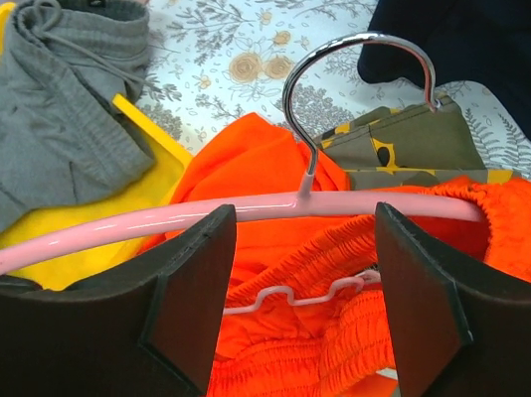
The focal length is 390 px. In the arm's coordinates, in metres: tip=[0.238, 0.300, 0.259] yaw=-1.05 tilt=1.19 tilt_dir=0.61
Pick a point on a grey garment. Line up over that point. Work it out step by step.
Grey garment: at (60, 109)
Spot straight below the gripper: (312, 218)
Gap right in the image ≈ -0.321 m
Gap up in the image ≈ 0.159 m
Image right, in the arm's axes = (cos(yaw), sin(yaw)) = (cos(-1.05), sin(-1.05)) = (0.498, -0.867)
Image up, in the arm's axes = (-sin(yaw), cos(yaw)) = (0.867, 0.498)
Move = gap right * image right + gap up * image up = -0.321 * (0.498, -0.867) + 0.159 * (0.867, 0.498) = (-0.022, 0.357) m
New position = tip + move = (0.238, 0.300) + (-0.022, 0.357) = (0.216, 0.657) m
Length of the move = sqrt((-0.022)^2 + 0.357^2) = 0.358 m
Lined up before the move (within 0.02 m)? 0.358 >= 0.02, so no
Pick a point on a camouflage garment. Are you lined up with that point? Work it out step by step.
Camouflage garment: at (408, 134)
Spot straight below the gripper: (312, 218)
Gap right in the image ≈ 0.047 m
Gap up in the image ≈ 0.104 m
Image right, in the arm's axes = (cos(yaw), sin(yaw)) = (cos(-1.05), sin(-1.05)) = (0.498, -0.867)
Image up, in the arm's axes = (-sin(yaw), cos(yaw)) = (0.867, 0.498)
Move = gap right * image right + gap up * image up = 0.047 * (0.498, -0.867) + 0.104 * (0.867, 0.498) = (0.114, 0.011) m
New position = tip + move = (0.238, 0.300) + (0.114, 0.011) = (0.352, 0.311) m
Length of the move = sqrt(0.114^2 + 0.011^2) = 0.115 m
Lined up (within 0.02 m)? 0.115 >= 0.02, so no
